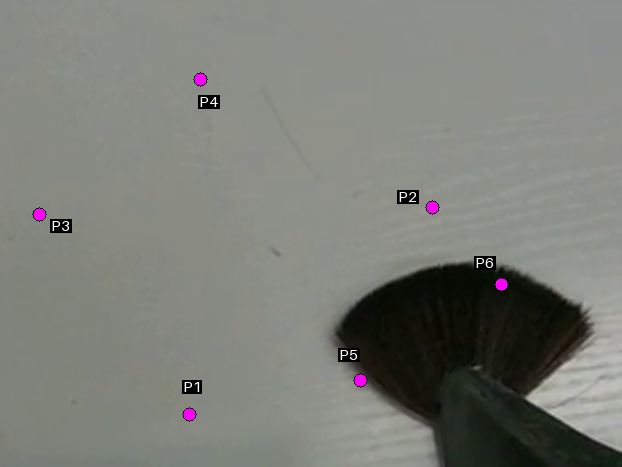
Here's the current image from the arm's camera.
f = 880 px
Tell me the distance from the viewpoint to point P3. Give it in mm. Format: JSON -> {"value_mm": 287}
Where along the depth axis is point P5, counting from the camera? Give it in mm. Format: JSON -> {"value_mm": 281}
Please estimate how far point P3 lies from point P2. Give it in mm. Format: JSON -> {"value_mm": 130}
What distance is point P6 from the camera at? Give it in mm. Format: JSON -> {"value_mm": 288}
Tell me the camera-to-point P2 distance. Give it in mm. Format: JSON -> {"value_mm": 296}
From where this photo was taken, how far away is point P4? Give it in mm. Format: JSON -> {"value_mm": 302}
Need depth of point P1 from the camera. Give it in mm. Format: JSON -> {"value_mm": 275}
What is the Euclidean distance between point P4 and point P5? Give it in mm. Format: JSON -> {"value_mm": 115}
